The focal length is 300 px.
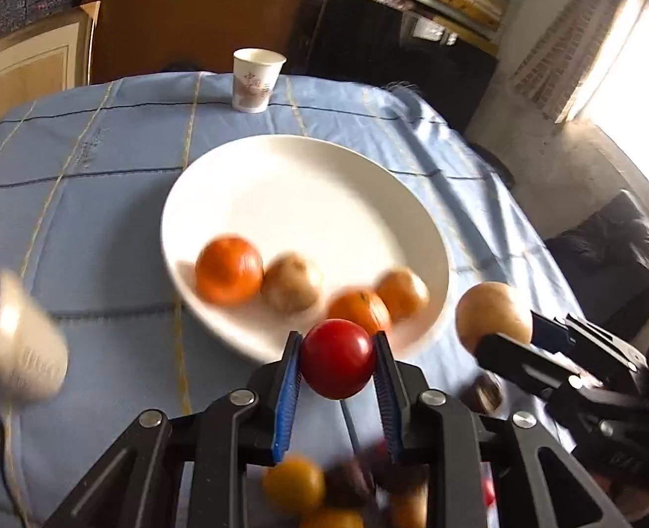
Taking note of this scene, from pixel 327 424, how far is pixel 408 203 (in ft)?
0.77

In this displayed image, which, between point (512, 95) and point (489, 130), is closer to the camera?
point (512, 95)

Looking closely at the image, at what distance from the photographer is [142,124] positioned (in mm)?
316

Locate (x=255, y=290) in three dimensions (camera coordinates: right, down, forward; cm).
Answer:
(-4.6, 1.8, 19.8)

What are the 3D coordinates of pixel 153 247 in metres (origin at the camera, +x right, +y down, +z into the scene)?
(-0.143, -0.014, 0.226)

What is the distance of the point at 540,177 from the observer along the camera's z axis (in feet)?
3.89

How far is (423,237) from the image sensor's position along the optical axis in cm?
29.8

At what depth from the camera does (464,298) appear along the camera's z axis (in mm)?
141

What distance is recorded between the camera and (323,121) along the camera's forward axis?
0.43 meters

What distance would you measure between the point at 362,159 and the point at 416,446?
1.025ft

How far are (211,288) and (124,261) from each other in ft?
0.32

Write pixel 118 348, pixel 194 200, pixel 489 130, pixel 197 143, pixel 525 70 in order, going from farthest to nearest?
pixel 489 130
pixel 525 70
pixel 197 143
pixel 194 200
pixel 118 348

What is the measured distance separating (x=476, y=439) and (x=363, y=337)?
0.06 meters

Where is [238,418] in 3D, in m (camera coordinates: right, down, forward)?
(-0.023, 0.041, 0.071)

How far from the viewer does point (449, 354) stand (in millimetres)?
252

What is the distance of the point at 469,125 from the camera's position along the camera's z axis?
4.822 ft

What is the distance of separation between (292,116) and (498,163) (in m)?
1.36

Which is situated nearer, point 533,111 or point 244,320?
point 244,320

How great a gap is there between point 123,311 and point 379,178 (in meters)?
0.28

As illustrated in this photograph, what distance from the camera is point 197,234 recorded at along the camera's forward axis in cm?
22.8

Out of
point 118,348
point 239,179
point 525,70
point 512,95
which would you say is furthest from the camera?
point 512,95

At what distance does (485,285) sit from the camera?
13.7 cm
